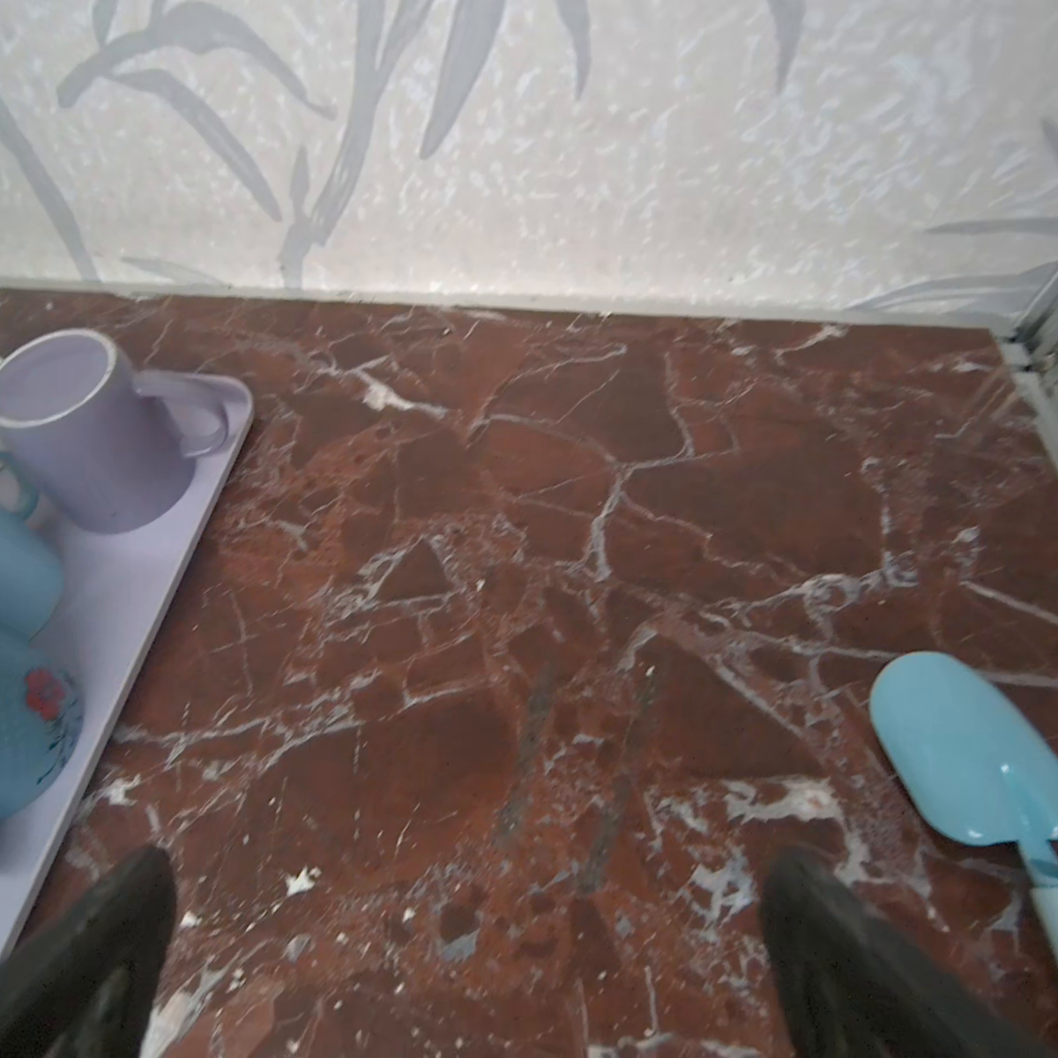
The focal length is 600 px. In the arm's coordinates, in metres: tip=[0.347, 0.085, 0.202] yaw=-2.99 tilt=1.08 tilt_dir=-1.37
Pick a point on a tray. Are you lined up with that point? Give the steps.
Tray: pixel (146, 587)
Going straight down, the gripper lands at: (494, 942)
Gap right in the picture: about -0.202 m
Gap up in the picture: about 0.172 m
Picture right, in the arm's axes = (cos(yaw), sin(yaw)) = (cos(-2.99), sin(-2.99)) = (-0.989, -0.151)
Picture up, in the arm's axes = (-sin(yaw), cos(yaw)) = (0.151, -0.989)
Move = gap right * picture right + gap up * picture up = -0.202 * (-0.989, -0.151) + 0.172 * (0.151, -0.989) = (0.226, -0.140) m
Target = tip + move = (0.347, 0.085) + (0.226, -0.140) = (0.573, -0.055) m
Distance to move = sqrt(0.226^2 + (-0.140)^2) = 0.266 m
Lined up (within 0.02 m)? 0.266 >= 0.02, so no
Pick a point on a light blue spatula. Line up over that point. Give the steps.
Light blue spatula: pixel (981, 761)
Going straight down, the gripper lands at: (494, 942)
Gap right in the picture: about 0.220 m
Gap up in the picture: about 0.059 m
Picture right, in the arm's axes = (cos(yaw), sin(yaw)) = (cos(-2.99), sin(-2.99)) = (-0.989, -0.151)
Picture up, in the arm's axes = (-sin(yaw), cos(yaw)) = (0.151, -0.989)
Move = gap right * picture right + gap up * picture up = 0.220 * (-0.989, -0.151) + 0.059 * (0.151, -0.989) = (-0.209, -0.092) m
Target = tip + move = (0.347, 0.085) + (-0.209, -0.092) = (0.138, -0.007) m
Distance to move = sqrt((-0.209)^2 + (-0.092)^2) = 0.228 m
Lined up before the move (within 0.02 m)? 0.228 >= 0.02, so no
